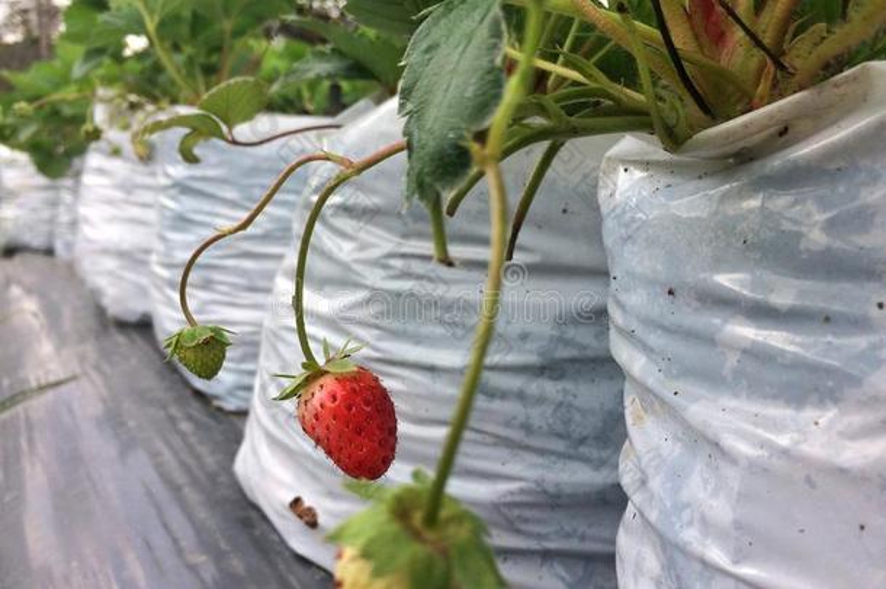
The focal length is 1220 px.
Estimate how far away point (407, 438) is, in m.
0.503
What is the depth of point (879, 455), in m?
0.336
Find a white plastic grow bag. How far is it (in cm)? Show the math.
Position in the image: (236, 258)
Edges: (204, 391), (247, 124)
Apparent span = sqrt((247 - 204)**2 + (391 - 124)**2) = 270 px
True span ~ 17.6 cm
Depth = focal length * true span / apparent span = 1220 * 17.6 / 270 = 79.5 cm
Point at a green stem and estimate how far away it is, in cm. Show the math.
Position in the image: (310, 230)
Edges: (298, 341), (385, 146)
Apparent span = sqrt((385 - 298)**2 + (341 - 146)**2) = 214 px
True span ~ 6.5 cm
Depth = focal length * true span / apparent span = 1220 * 6.5 / 214 = 37.1 cm
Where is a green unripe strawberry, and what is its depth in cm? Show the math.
Position in the image: (199, 349)
Edges: (163, 343), (225, 352)
Apparent span = sqrt((225 - 163)**2 + (352 - 343)**2) = 63 px
True span ~ 2.1 cm
Depth = focal length * true span / apparent span = 1220 * 2.1 / 63 = 40.7 cm
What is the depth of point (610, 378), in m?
0.475
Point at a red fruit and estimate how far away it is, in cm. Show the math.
Position in the image: (350, 421)
Edges: (323, 375), (384, 473)
Apparent span = sqrt((384 - 323)**2 + (473 - 375)**2) = 115 px
True span ~ 3.5 cm
Depth = focal length * true span / apparent span = 1220 * 3.5 / 115 = 37.1 cm
